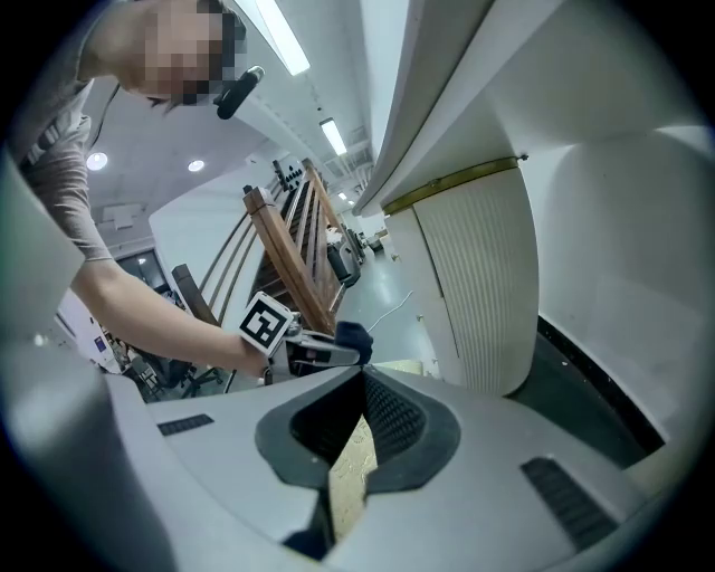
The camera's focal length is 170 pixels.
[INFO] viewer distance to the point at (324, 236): 2.46 m
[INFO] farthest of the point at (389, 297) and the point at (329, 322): the point at (389, 297)
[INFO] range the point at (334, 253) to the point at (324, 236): 0.34 m
